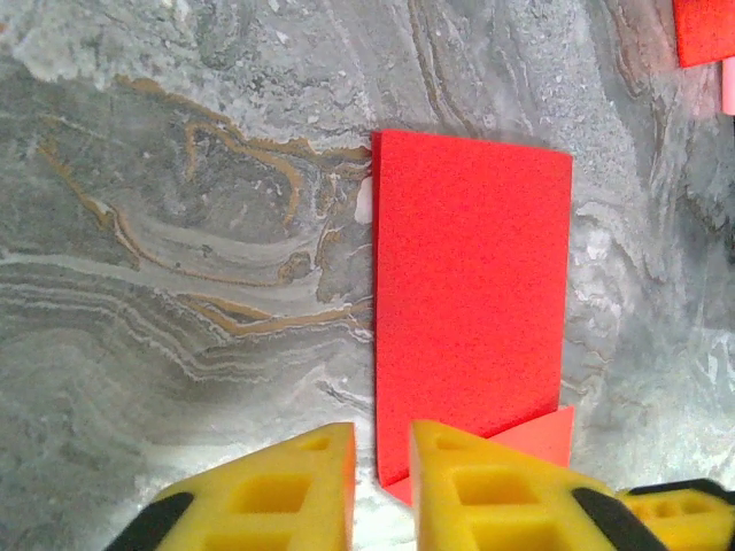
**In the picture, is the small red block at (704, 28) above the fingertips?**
yes

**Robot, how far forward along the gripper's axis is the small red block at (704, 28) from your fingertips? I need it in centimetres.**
20.1 cm

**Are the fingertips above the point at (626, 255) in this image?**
no

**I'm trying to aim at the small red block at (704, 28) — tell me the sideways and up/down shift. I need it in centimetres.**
right 17.1 cm, up 8.8 cm

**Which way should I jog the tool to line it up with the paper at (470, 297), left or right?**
right

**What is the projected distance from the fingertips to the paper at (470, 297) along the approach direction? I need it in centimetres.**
6.5 cm

